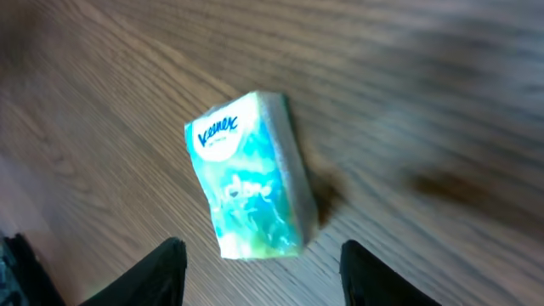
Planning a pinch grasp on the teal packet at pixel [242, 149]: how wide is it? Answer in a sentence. Width-wise, the teal packet at pixel [242, 149] comes in at 0.052 m.
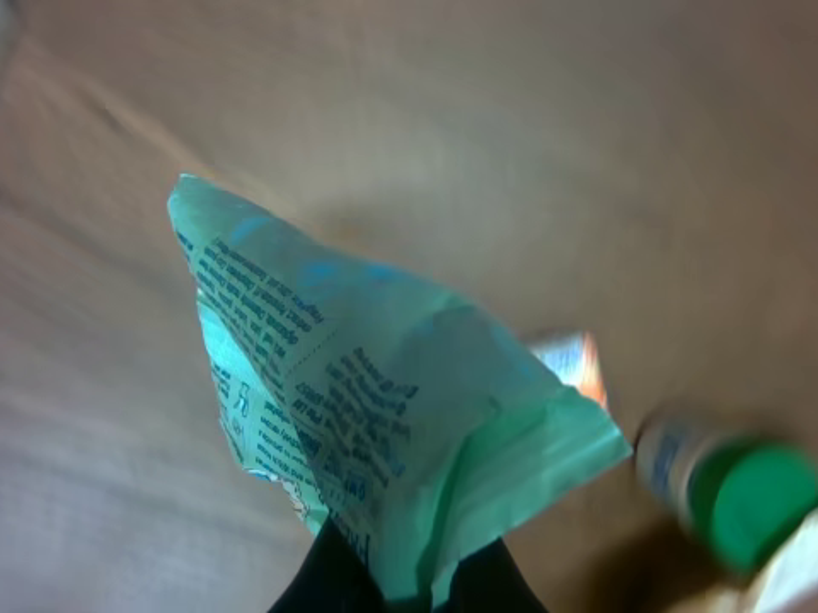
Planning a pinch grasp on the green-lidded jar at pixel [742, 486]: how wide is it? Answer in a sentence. Width-wise, the green-lidded jar at pixel [742, 486] comes in at 0.063 m.
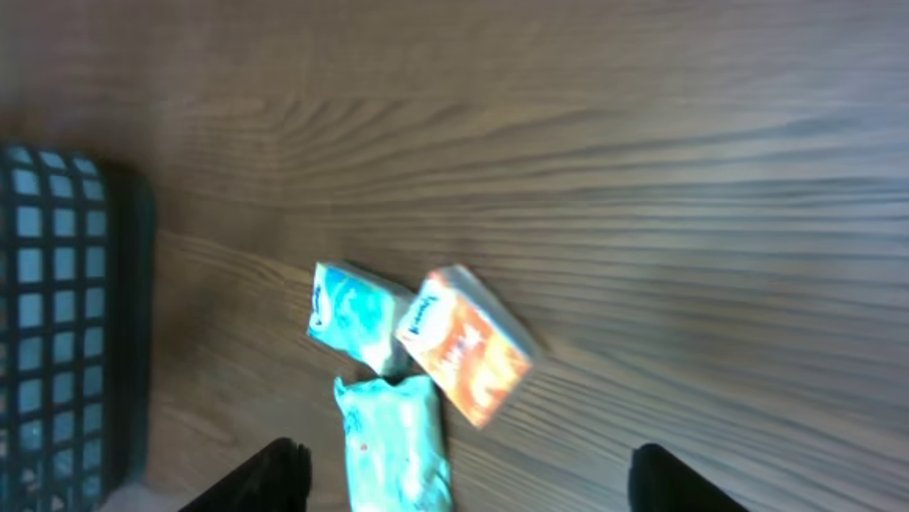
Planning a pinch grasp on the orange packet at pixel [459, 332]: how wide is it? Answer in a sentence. Width-wise, the orange packet at pixel [459, 332] comes in at 0.074 m.
